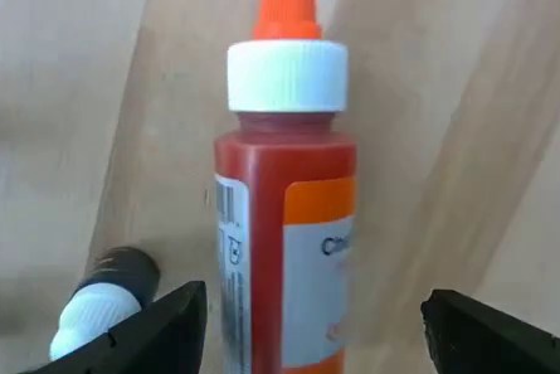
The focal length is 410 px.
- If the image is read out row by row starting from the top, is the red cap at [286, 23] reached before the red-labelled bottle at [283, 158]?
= yes
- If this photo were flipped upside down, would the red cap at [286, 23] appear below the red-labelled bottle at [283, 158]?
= yes
